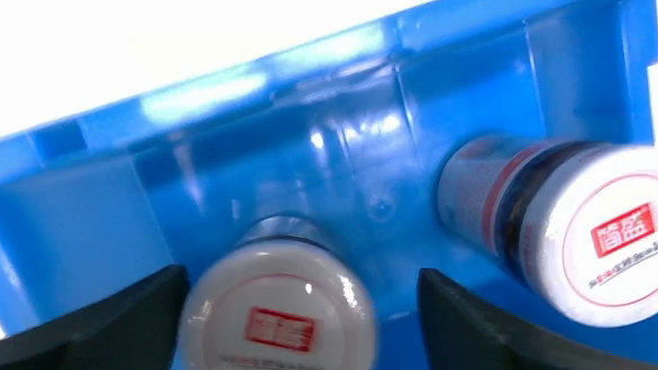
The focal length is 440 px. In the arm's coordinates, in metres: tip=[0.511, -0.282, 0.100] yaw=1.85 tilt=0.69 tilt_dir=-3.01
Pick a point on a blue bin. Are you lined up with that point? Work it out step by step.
Blue bin: pixel (336, 130)
Going straight down, the gripper lands at: (300, 276)
Error right in the picture ~ 0.024 m
Error up in the picture ~ 0.049 m
Picture right, in the arm's axes = (cos(yaw), sin(yaw)) = (cos(1.85), sin(1.85)) = (-0.276, 0.961)
Picture up, in the arm's axes = (-sin(yaw), cos(yaw)) = (-0.961, -0.276)
Move = error right * picture right + error up * picture up = 0.024 * (-0.276, 0.961) + 0.049 * (-0.961, -0.276) = (-0.054, 0.010) m
Target = tip + move = (0.511, -0.282) + (-0.054, 0.010) = (0.457, -0.272) m
Length of the move = sqrt((-0.054)**2 + 0.010**2) = 0.055 m
Lined up (within 0.02 m)? 0.055 >= 0.02, so no
